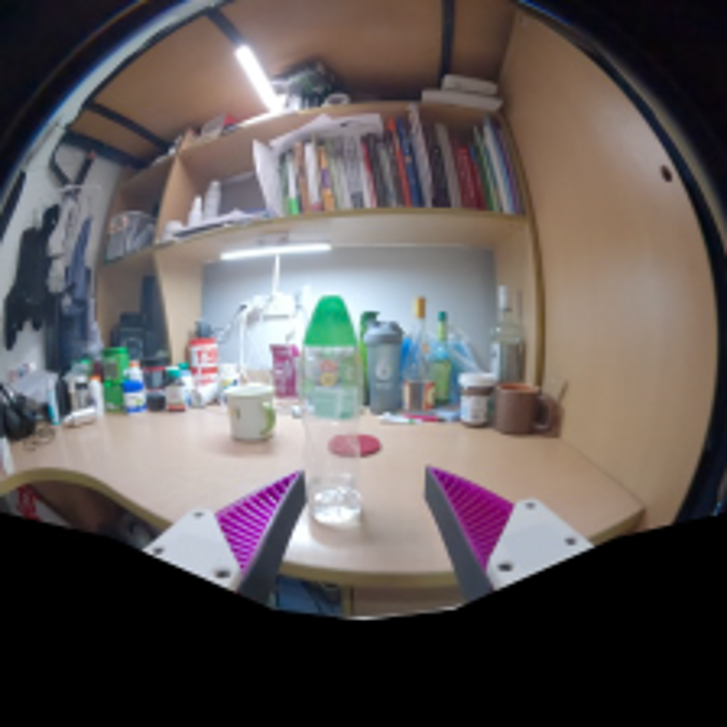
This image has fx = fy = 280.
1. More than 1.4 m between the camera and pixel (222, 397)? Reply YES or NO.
NO.
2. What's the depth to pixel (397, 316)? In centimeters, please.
~92.7 cm.
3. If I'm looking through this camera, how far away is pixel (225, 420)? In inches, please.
~23.1 in.
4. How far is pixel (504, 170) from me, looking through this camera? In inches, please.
~19.2 in.
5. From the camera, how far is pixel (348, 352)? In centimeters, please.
~24.8 cm.
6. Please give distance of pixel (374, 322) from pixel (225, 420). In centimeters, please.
~42.1 cm.
